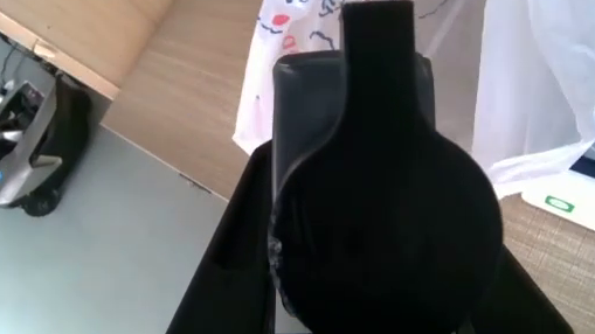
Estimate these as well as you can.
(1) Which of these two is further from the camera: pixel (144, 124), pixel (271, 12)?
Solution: pixel (144, 124)
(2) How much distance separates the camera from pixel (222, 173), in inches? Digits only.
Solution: 17.0
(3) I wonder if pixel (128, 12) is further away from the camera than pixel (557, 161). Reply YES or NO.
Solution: YES
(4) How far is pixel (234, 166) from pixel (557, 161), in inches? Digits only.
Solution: 12.4
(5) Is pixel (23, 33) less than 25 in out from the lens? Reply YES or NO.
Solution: YES
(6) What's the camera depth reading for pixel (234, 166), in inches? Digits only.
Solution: 16.9
